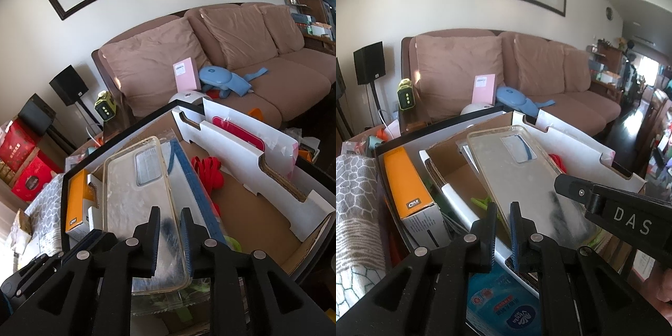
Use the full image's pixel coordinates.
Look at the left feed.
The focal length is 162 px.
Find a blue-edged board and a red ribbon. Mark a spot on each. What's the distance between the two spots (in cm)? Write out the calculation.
Blue-edged board: pixel (193, 183), depth ≈ 16.1 cm
Red ribbon: pixel (206, 170), depth ≈ 17.6 cm
Gap in the image plane ≈ 2.1 cm
Depth gap = 17.6 − 16.1 = 1.5 cm
Total distance = √(gap in the image plane² + depth gap²) = √(2.1² + 1.5²) = 2.6 cm
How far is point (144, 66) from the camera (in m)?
0.706
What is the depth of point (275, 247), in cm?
11.5
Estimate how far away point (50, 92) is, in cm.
81.9
